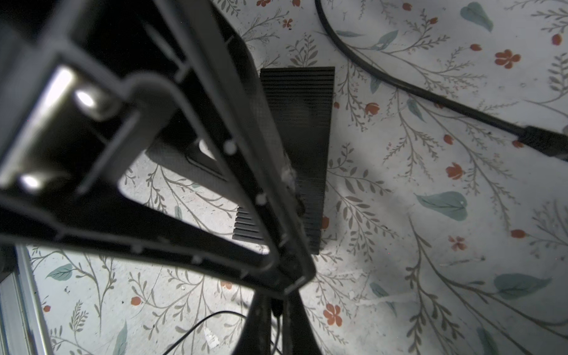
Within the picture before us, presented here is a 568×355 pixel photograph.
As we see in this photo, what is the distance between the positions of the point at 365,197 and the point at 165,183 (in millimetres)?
191

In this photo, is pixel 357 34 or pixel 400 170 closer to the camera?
pixel 400 170

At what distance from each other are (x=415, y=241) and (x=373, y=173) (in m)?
0.06

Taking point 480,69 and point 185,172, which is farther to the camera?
point 480,69

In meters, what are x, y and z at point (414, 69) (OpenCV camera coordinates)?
(0.115, -0.090, 0.185)

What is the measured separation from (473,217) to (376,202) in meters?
0.07

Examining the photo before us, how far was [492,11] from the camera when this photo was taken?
18.2cm

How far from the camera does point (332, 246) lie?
6.66 inches

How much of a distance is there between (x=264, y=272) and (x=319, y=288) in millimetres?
120

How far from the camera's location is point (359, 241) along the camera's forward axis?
16.6 centimetres

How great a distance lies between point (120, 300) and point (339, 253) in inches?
8.07

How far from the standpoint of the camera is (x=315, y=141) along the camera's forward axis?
6.34 inches

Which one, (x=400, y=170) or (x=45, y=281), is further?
(x=45, y=281)

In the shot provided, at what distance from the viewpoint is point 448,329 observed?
146 millimetres

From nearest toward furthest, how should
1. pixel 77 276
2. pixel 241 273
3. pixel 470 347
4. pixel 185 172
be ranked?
pixel 241 273
pixel 185 172
pixel 470 347
pixel 77 276

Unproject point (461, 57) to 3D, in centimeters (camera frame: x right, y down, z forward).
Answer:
(15.2, -9.6, 17.9)

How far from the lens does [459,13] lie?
0.19m

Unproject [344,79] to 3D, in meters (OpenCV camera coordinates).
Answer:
(0.057, -0.087, 0.195)

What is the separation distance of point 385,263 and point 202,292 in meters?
0.15

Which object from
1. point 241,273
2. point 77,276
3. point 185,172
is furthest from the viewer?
point 77,276

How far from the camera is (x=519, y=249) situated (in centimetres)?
14.7

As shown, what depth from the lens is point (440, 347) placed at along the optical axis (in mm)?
145

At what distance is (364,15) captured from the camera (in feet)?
0.67
